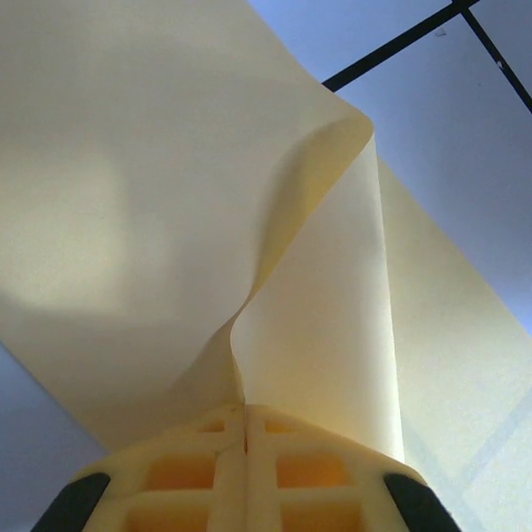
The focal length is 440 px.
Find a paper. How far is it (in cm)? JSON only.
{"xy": [116, 172], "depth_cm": 9.8}
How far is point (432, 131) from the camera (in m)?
0.123
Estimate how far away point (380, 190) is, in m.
0.116
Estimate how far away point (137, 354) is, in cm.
9.3
